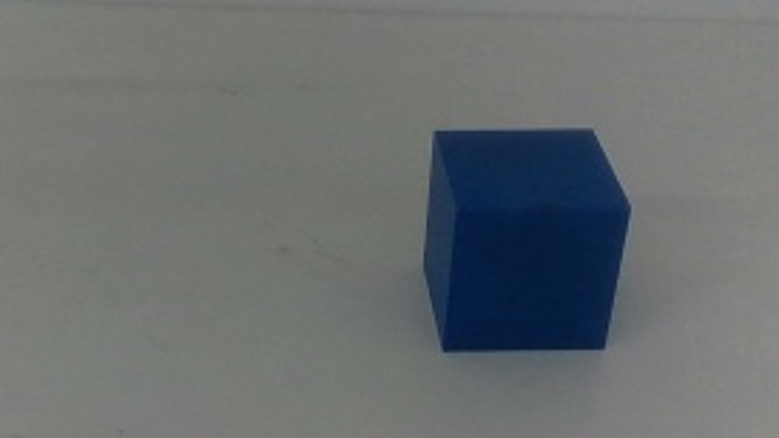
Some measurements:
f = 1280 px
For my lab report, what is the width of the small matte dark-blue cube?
5.9 centimetres.
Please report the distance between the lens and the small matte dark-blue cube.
37.6 centimetres.
